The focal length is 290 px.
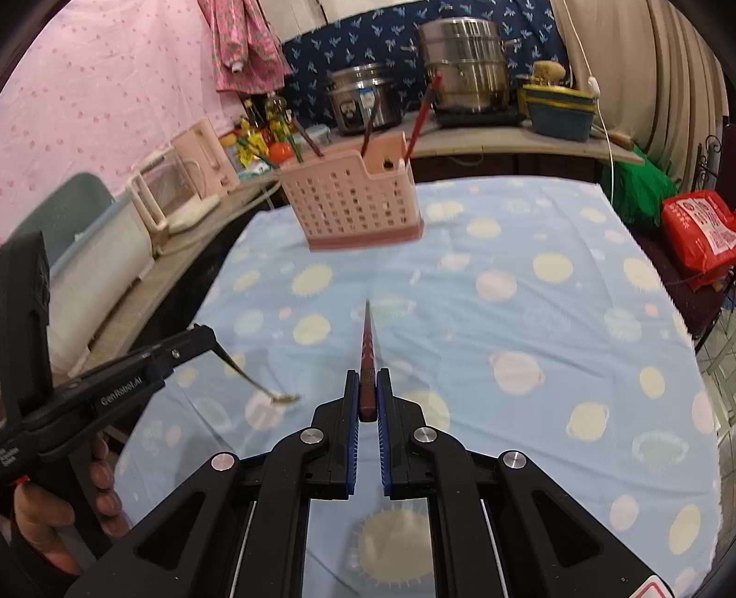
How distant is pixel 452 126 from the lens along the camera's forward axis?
2.453 feet

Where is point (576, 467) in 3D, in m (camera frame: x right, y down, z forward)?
(0.157, 0.125, 0.146)

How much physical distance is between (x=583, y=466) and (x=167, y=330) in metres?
0.948

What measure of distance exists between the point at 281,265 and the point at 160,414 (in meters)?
0.301

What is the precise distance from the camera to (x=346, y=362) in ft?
0.934

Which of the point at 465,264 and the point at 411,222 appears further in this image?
the point at 411,222

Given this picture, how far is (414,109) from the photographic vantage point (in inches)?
42.45

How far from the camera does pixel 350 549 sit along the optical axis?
15.2cm

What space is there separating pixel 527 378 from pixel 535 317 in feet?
0.229

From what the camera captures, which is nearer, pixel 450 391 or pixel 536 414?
pixel 536 414

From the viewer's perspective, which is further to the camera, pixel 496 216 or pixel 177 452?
pixel 496 216

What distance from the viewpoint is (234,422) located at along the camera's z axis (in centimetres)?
26.1

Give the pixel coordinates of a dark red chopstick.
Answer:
[367,345]

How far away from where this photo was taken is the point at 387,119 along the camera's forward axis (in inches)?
34.52

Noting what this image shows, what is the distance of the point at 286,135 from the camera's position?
0.968 metres

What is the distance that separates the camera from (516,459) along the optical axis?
0.059 m

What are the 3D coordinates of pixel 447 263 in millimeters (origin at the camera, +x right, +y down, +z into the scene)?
(99, -44, 346)

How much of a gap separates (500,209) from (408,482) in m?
0.442
